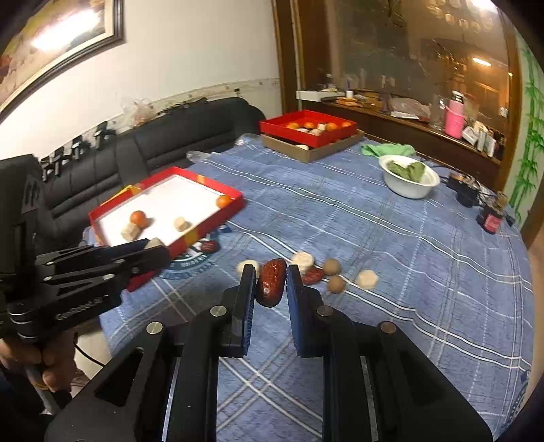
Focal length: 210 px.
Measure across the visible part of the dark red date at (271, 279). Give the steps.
Actual size ≈ 3.0 cm
Edge pixels: (267, 307), (275, 258)
Size in the image = sqrt((275 - 267)^2 + (307 - 258)^2) = 50 px
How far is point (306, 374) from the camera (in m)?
0.163
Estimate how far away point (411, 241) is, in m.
0.285
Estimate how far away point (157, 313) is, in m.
0.223
